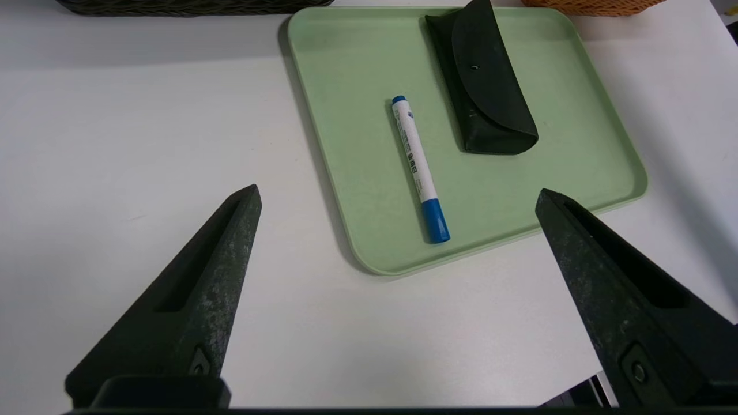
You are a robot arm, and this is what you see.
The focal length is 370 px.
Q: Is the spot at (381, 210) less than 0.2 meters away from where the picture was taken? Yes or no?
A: No.
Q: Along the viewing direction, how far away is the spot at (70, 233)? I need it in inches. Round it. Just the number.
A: 10
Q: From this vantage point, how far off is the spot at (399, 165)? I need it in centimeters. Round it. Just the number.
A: 35
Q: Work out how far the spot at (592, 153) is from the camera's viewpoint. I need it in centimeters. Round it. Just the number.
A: 43
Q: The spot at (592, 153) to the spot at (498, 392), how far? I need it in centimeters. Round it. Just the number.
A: 30
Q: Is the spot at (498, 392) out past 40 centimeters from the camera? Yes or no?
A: No.
